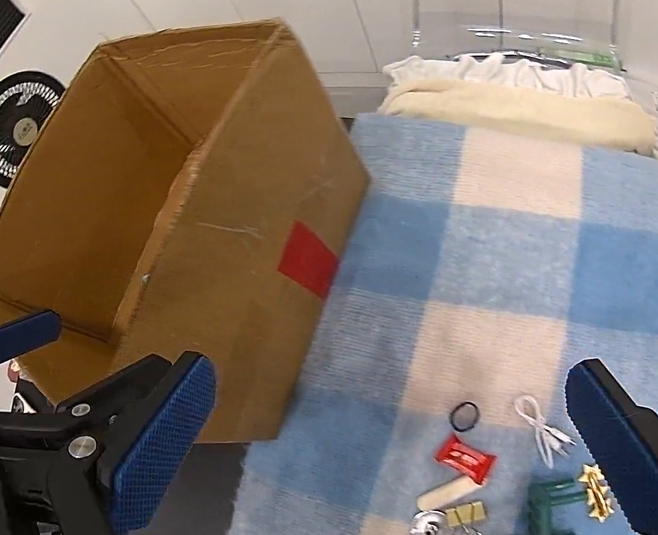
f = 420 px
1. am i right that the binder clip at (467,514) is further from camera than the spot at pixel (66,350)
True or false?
False.
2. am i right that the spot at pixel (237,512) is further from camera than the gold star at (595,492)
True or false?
True.
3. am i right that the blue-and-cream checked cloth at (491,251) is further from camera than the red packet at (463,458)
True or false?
True.
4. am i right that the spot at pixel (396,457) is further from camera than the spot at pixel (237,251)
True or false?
True.
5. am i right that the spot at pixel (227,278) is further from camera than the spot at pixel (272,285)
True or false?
False.
